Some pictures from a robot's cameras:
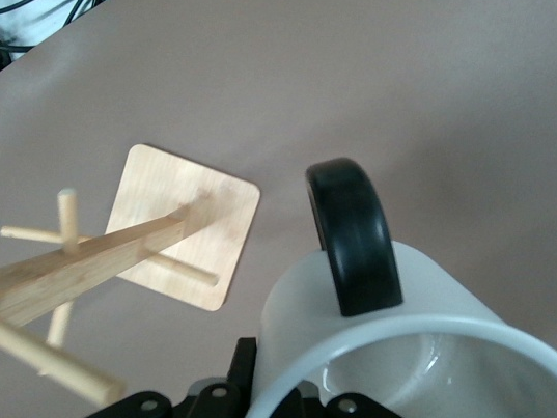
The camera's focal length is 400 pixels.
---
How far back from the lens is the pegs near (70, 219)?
25cm.

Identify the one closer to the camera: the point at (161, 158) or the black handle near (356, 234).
The black handle near (356, 234).

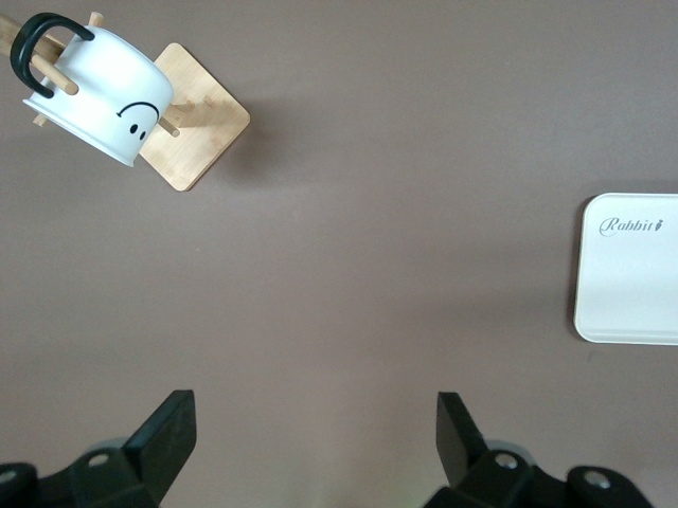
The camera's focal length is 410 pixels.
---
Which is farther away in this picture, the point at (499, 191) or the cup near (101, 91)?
The point at (499, 191).

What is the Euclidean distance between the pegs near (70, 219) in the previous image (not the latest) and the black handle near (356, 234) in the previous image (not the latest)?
21cm.

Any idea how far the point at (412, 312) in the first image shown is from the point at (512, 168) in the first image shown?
42cm.

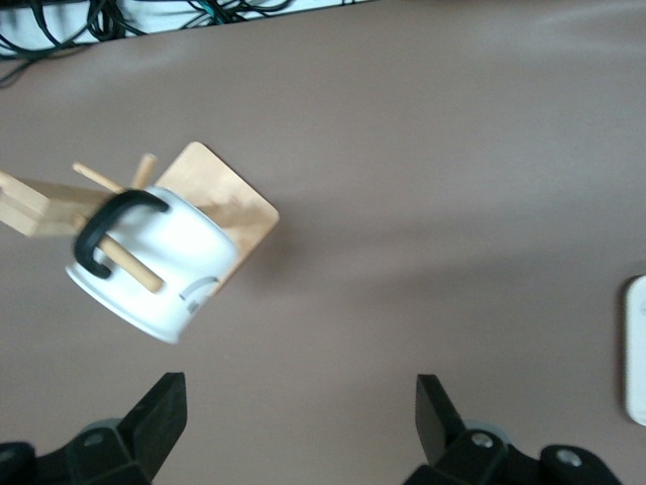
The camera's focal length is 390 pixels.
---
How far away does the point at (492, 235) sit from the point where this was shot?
56cm.

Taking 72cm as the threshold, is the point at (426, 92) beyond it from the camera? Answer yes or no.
No.

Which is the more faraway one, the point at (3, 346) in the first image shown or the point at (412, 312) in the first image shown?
The point at (3, 346) in the first image shown.

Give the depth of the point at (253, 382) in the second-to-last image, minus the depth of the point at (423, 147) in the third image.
11cm.

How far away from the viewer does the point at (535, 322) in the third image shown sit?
56cm.

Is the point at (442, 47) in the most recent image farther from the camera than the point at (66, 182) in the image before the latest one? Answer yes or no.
No.

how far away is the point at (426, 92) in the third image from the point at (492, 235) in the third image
22cm.

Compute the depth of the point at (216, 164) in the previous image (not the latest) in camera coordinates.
62cm.

